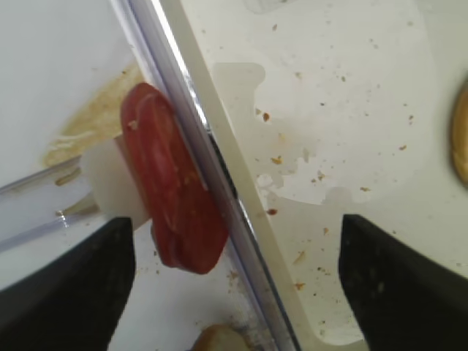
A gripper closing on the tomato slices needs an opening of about 26 millimetres.
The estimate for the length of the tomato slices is 91 millimetres.
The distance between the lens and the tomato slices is 147 millimetres.
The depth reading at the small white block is 147 millimetres.
